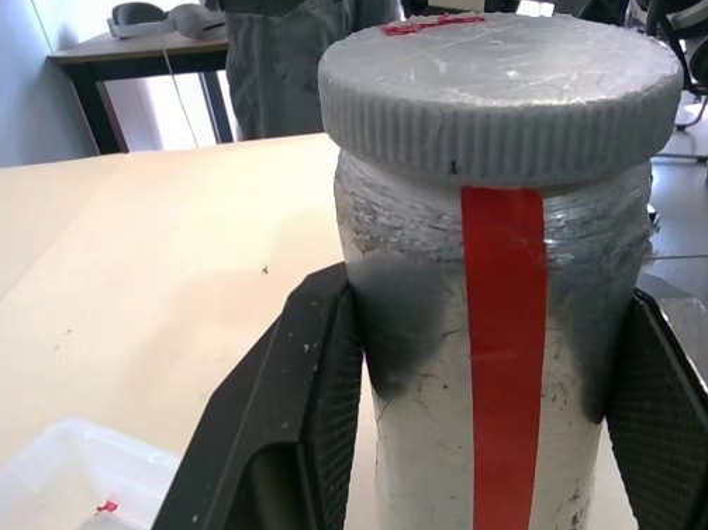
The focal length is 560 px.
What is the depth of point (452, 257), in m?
0.065
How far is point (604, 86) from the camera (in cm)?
6.2
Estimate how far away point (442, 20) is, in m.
0.093
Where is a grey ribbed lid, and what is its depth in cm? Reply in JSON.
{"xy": [513, 100], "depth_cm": 5.9}
